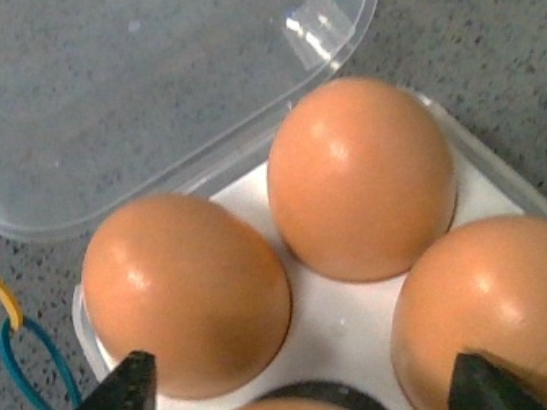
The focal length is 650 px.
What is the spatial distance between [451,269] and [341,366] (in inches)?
1.48

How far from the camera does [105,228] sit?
0.13 metres

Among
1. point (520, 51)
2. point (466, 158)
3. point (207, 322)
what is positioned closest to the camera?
point (207, 322)

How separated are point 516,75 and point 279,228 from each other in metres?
0.10

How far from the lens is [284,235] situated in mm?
145

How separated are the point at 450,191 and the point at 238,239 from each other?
0.04m

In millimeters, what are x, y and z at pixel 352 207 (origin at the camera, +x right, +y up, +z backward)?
(15, -1, -129)

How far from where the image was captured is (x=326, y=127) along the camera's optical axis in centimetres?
13.0

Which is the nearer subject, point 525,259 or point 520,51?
point 525,259

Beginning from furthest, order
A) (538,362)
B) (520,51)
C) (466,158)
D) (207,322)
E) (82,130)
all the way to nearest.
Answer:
(82,130)
(520,51)
(466,158)
(207,322)
(538,362)

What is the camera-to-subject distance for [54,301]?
0.20 m

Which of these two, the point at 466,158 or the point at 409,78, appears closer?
the point at 466,158

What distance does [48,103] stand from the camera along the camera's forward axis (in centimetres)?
25.1

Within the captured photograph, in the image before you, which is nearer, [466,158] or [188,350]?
[188,350]

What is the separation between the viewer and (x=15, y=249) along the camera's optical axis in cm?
21.1

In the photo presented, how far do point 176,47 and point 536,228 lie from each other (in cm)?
17.7

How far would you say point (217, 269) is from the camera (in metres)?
0.13

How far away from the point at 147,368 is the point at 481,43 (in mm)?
168

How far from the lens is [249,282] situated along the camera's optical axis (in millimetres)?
130

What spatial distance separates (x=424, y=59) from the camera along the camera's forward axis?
21.8 centimetres

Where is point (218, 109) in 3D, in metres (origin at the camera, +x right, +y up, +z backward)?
(-0.019, 0.033, -0.228)

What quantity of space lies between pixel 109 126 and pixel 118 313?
127 millimetres

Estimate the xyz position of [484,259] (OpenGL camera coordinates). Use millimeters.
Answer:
(34, -9, -107)
